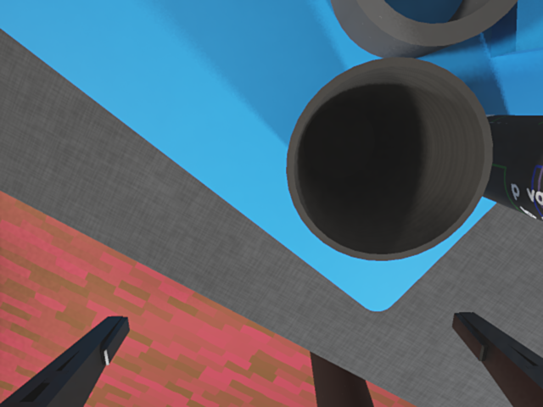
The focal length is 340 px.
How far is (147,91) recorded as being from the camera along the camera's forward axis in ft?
0.76

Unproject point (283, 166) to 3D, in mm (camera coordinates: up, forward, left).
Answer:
(26, 242, -9)

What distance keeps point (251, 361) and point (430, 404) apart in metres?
0.86

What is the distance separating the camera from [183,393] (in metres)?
1.10

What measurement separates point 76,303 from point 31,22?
3.288 feet

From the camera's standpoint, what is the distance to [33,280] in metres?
1.01

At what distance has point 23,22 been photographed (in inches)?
8.69

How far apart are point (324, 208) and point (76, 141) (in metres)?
0.18

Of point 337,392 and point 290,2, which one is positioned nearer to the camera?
point 290,2

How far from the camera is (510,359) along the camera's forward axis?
78 millimetres

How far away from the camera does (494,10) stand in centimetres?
17.2

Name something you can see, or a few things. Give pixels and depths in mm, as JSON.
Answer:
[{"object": "cup", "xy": [389, 158], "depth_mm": 209}, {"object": "block", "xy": [518, 30], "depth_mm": 196}]

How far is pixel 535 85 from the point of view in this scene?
0.23 metres

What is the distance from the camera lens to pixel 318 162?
0.776 feet

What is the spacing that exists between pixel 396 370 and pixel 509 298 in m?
0.11

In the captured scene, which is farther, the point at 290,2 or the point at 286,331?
the point at 286,331

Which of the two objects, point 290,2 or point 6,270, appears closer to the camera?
point 290,2

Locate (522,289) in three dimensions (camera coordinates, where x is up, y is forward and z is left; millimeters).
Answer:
(-66, 263, -193)
